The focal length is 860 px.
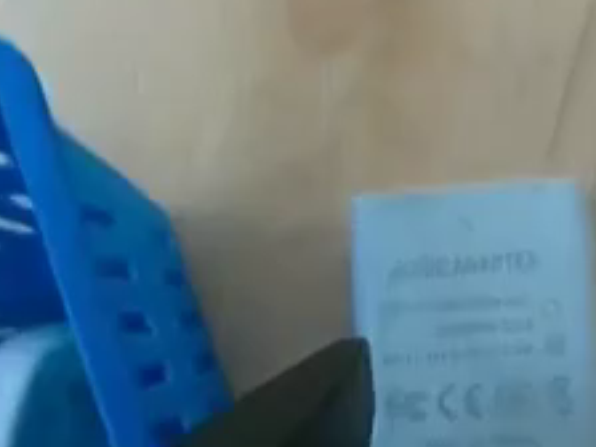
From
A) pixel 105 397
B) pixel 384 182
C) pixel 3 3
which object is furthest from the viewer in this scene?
pixel 3 3

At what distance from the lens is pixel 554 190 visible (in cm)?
12.6

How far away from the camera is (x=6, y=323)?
152 millimetres

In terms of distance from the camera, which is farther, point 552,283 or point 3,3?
point 3,3

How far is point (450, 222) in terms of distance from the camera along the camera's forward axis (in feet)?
0.43

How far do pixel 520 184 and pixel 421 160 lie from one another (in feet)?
0.07

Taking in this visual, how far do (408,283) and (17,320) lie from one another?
0.07 meters

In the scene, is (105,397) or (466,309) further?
(466,309)

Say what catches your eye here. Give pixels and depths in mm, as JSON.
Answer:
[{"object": "white plug adapter", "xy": [474, 381], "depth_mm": 126}]

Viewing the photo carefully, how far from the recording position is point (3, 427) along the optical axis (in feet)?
0.43

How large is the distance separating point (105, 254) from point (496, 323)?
55 mm

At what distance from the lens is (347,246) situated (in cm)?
14.6

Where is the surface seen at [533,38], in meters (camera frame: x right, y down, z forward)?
(0.039, -0.031, 0.138)

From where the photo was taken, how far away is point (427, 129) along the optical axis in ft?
0.47

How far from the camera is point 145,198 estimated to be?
144mm

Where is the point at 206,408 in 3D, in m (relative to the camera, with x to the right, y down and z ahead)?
(-0.012, 0.026, 0.128)

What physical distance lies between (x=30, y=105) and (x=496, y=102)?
0.07 metres

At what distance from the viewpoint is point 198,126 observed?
0.15m
